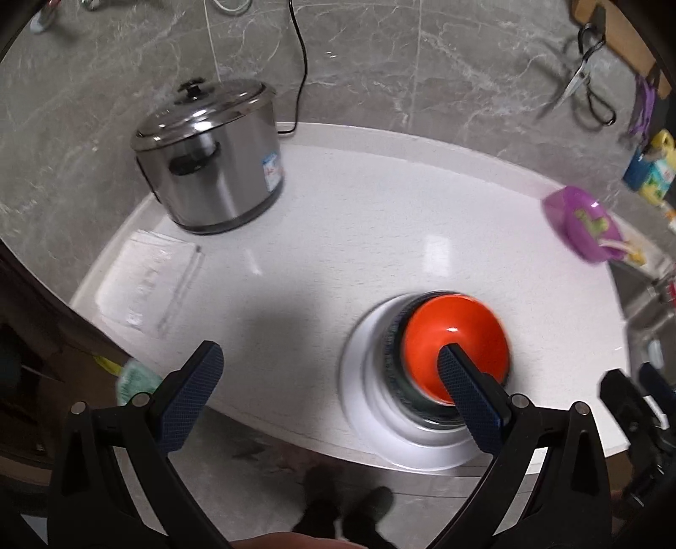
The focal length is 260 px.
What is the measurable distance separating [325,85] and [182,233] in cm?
39.9

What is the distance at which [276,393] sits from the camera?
0.271m

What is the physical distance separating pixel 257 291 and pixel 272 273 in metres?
0.033

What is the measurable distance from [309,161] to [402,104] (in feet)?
0.748

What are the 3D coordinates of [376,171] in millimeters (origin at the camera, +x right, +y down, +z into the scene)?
(81, -200, 478)

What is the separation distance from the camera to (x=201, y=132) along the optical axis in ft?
0.880

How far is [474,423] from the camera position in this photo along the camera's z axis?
0.068m

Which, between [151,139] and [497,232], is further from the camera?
[497,232]

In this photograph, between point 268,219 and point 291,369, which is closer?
point 291,369

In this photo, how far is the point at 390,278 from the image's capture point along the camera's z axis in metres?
0.348

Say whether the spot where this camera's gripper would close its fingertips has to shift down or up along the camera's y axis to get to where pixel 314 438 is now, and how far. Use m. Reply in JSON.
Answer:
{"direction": "down", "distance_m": 0.146}

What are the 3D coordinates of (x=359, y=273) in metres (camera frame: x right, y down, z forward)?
(0.033, -0.001, 0.353)

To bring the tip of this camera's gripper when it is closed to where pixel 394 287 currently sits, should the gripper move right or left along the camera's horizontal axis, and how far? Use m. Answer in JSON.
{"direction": "right", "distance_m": 0.079}

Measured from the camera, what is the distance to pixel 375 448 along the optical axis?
0.762 ft

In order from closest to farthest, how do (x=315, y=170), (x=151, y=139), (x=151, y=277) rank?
(x=151, y=139) → (x=151, y=277) → (x=315, y=170)

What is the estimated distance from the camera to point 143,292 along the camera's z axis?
324mm

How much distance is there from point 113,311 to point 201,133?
303 millimetres

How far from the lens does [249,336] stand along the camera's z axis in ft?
1.013

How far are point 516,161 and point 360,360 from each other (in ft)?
1.814

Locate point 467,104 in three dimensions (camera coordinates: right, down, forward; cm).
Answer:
(26.3, -33.8, 39.0)

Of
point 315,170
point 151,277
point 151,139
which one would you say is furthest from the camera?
point 315,170

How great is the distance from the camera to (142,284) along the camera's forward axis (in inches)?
12.93

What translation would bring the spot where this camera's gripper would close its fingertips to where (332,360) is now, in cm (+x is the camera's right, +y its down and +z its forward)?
(-0.3, 6.6, 16.2)

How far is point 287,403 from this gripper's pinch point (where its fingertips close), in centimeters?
18.2

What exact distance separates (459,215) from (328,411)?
37.2 centimetres

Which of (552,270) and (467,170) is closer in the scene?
(552,270)

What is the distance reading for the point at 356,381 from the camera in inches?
10.68
